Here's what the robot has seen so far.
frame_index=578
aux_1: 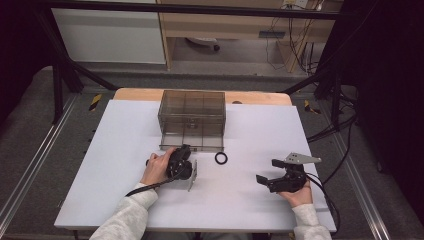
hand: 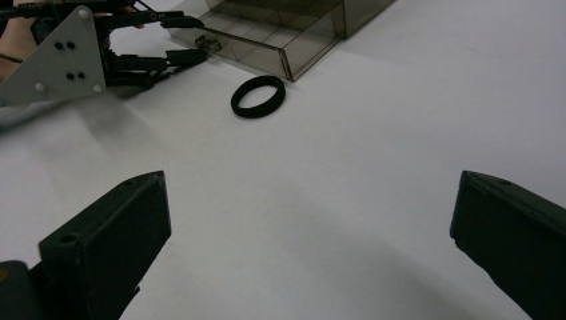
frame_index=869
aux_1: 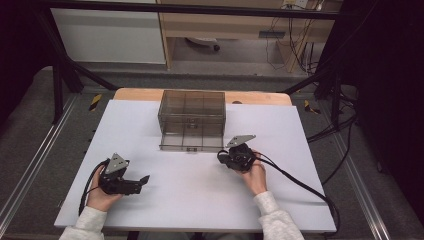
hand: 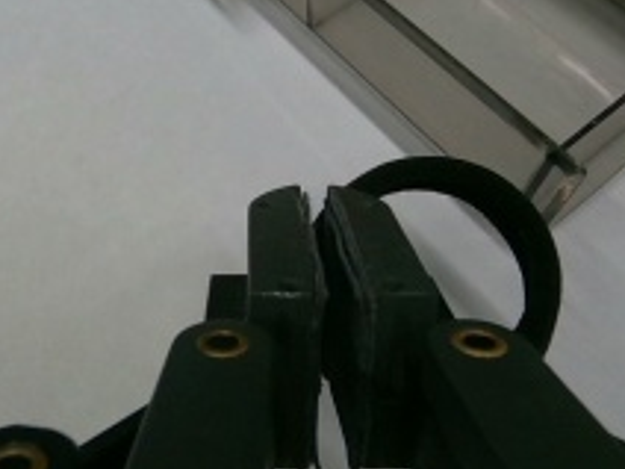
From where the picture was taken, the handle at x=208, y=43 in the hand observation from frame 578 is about 12 in away.
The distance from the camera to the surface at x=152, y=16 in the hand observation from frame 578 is 11 in.
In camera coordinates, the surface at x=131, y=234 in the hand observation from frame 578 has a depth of 3 in.
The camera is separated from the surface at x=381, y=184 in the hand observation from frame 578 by 6 in.
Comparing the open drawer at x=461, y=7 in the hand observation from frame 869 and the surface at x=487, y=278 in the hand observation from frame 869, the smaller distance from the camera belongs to the surface at x=487, y=278 in the hand observation from frame 869.
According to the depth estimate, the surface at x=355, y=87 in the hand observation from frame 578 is 9 in from the camera.
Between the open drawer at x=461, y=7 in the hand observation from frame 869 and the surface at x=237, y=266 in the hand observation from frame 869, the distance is 4 in.
